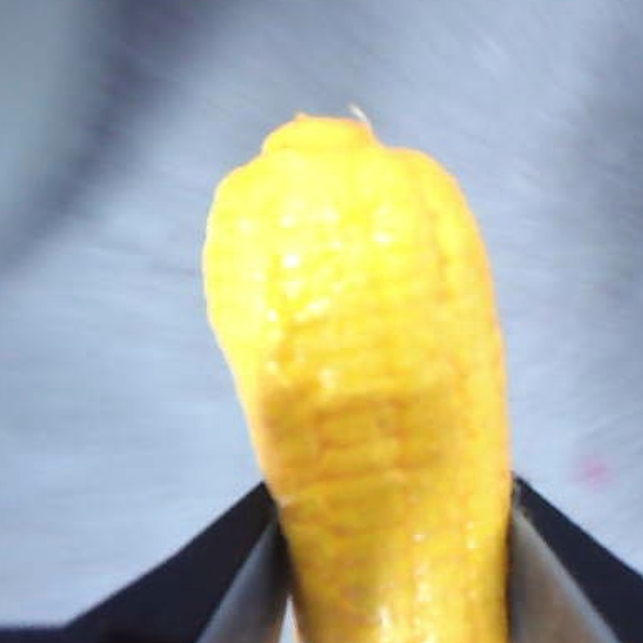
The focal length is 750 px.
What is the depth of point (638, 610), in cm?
8.9
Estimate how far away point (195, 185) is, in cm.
26.1
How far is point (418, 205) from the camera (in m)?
0.102
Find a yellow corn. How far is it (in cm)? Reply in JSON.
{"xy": [350, 285], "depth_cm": 9.9}
